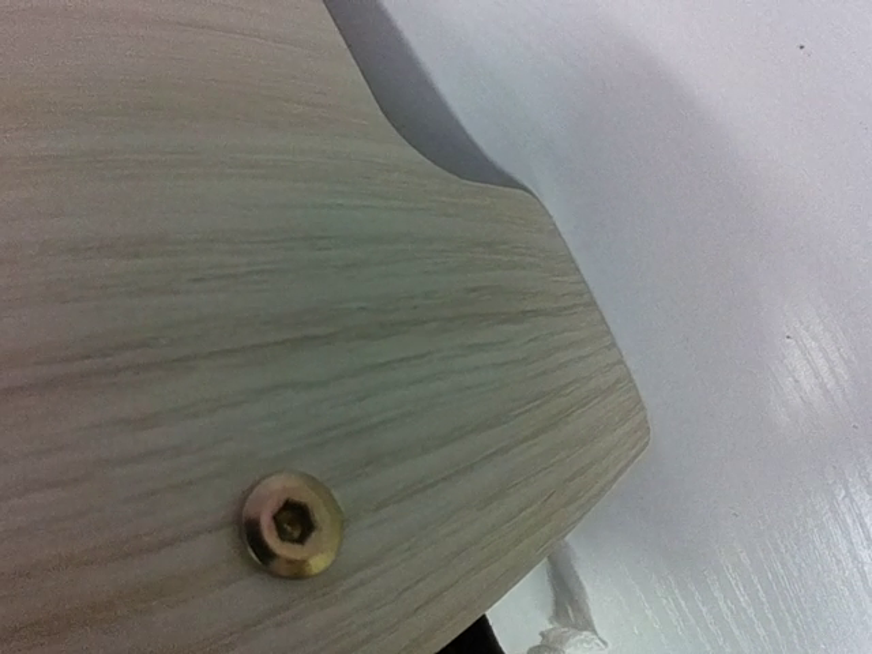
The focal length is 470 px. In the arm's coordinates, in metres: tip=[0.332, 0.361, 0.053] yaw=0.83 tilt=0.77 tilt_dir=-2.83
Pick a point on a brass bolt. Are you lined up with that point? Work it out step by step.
Brass bolt: pixel (292, 525)
Where the gripper would land if it went straight down: (541, 478)
Error right in the picture ≈ 0.014 m (measured in the arm's xy plane; from this camera angle, the point appears left of the landing spot)
Error up in the picture ≈ 0.034 m (measured in the arm's xy plane; from this camera angle, the point appears below the landing spot)
Picture right, in the arm's axes = (cos(yaw), sin(yaw)) = (cos(0.83), sin(0.83)) = (0.675, 0.738)
Picture up, in the arm's axes = (-sin(yaw), cos(yaw)) = (-0.738, 0.675)
Move = error right × picture right + error up × picture up = 0.014 × (0.675, 0.738) + 0.034 × (-0.738, 0.675) = (-0.016, 0.033) m
Goal = tip + move = (0.332, 0.361) + (-0.016, 0.033) = (0.316, 0.394) m
Distance to move = √((-0.016)² + 0.033²) = 0.037 m
Lined up (within 0.02 m)? 0.037 ≥ 0.02, so no
